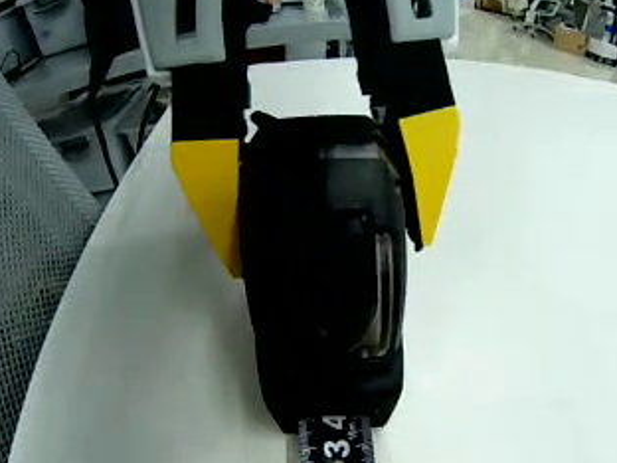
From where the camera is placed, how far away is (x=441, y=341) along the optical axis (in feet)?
0.512

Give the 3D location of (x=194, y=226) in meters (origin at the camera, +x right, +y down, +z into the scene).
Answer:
(-0.062, -0.004, 0.224)

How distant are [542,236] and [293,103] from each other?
231 mm

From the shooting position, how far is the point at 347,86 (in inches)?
15.23

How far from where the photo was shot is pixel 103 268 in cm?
20.2

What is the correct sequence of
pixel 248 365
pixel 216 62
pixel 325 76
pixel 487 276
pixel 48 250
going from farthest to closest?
pixel 325 76 → pixel 48 250 → pixel 487 276 → pixel 248 365 → pixel 216 62

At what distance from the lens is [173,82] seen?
0.116 meters

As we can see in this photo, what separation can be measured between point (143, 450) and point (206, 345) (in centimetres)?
5.0

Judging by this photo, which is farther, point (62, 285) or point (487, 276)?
point (62, 285)

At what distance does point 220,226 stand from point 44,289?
13.7cm

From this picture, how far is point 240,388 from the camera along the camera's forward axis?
0.476 ft

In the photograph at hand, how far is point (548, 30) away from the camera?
3827mm

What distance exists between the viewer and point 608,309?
0.530 ft

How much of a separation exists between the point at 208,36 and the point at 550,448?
0.173 m

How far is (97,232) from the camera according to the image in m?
0.227

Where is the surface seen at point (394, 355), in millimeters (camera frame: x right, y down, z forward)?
(24, 34, 112)

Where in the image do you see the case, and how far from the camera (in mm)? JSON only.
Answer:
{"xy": [327, 264], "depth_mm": 102}

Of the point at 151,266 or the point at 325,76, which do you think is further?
the point at 325,76
